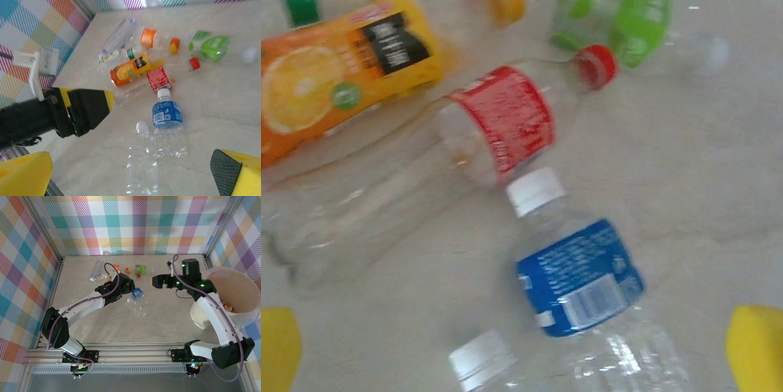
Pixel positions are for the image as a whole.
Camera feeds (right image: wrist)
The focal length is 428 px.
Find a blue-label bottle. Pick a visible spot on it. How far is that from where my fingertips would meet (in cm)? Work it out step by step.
Where the fingertips would meet: at (512, 329), depth ≈ 9.3 cm
Blue-label bottle: at (580, 276), depth ≈ 22.0 cm
Ahead = object depth − fingertip depth = 22.0 − 9.3 = 12.7 cm
Right of the fingertips ≈ 3.6 cm
Down from the fingertips ≈ 2.0 cm
Distance = √(ahead² + right² + down²) = √(12.7² + 3.6² + 2.0²) = 13.4 cm
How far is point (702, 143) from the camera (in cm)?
35.4
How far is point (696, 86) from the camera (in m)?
0.37
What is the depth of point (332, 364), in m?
0.23
